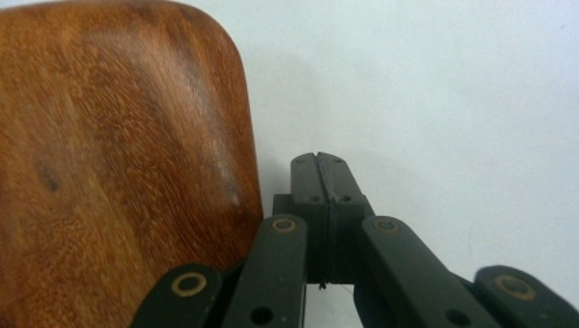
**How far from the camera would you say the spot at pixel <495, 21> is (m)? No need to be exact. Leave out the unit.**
0.15

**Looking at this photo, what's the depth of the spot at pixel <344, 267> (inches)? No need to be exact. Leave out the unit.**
3

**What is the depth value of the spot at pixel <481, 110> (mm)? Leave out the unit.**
145

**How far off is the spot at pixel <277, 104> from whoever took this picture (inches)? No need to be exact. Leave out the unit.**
5

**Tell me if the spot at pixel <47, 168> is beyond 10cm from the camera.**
no

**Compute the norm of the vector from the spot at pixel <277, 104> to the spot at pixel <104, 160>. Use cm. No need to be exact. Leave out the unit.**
8

